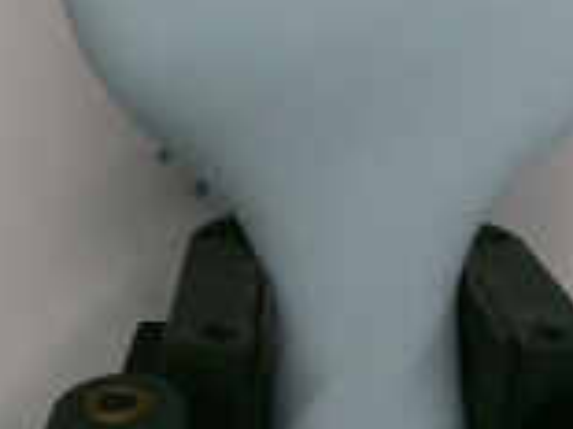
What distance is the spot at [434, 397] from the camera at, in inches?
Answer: Its depth is about 3.3 in.
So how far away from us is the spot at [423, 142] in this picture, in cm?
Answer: 8.2 cm from the camera.
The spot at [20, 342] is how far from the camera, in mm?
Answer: The depth is 114 mm.
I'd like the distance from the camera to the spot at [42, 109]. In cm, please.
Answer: 13.1 cm or so.
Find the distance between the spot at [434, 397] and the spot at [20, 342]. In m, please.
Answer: 0.062 m
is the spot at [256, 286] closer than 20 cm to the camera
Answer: yes
